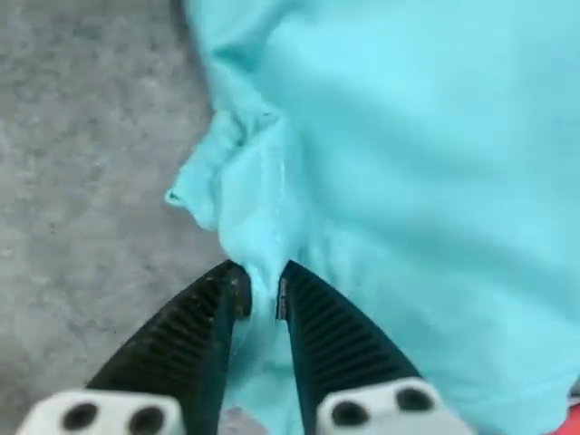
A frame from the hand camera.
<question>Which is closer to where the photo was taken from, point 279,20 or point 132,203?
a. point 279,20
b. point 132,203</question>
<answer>a</answer>
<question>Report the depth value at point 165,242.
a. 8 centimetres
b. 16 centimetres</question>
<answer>b</answer>
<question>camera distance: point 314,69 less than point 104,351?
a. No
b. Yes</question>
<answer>b</answer>
